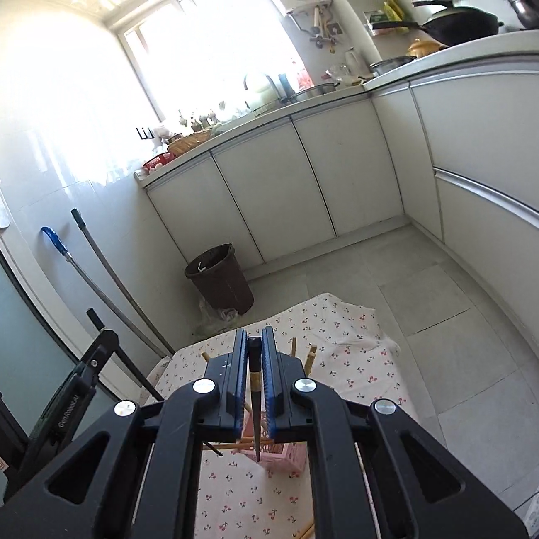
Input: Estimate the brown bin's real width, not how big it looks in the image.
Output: Around 22.0 cm, I'd say.
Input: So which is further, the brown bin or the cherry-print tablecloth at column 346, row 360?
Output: The brown bin is the more distant one.
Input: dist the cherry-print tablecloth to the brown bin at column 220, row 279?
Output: Close to 74.5 cm.
